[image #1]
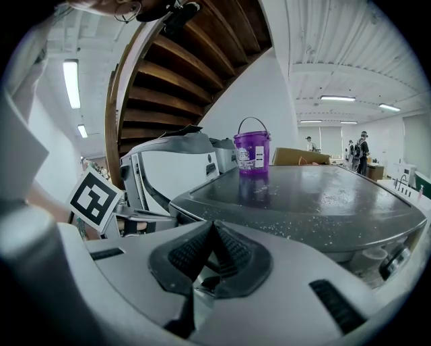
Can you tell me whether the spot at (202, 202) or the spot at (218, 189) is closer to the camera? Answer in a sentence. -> The spot at (202, 202) sits closer.
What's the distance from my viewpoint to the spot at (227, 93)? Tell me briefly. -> Close to 54.0 inches.
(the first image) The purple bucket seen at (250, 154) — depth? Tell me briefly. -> 15.4 inches from the camera.
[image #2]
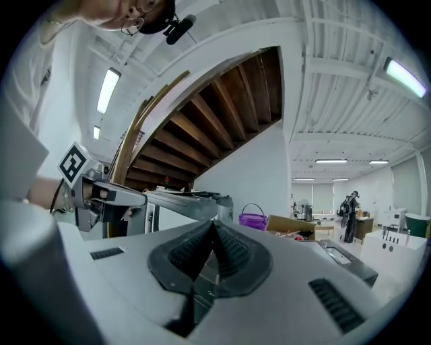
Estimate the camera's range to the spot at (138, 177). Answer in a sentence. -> That's 55.0 inches.
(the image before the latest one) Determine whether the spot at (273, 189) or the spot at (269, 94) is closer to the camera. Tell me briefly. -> Closer: the spot at (273, 189)
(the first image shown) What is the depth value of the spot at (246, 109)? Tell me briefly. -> Somewhere near 52.8 inches.
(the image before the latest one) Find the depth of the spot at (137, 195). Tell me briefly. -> 21.2 inches.
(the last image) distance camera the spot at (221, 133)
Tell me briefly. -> 55.2 inches or so.
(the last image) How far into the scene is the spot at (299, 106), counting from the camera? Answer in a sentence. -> The spot at (299, 106) sits about 41.7 inches away.
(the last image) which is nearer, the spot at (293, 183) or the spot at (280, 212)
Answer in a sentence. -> The spot at (280, 212) is closer.
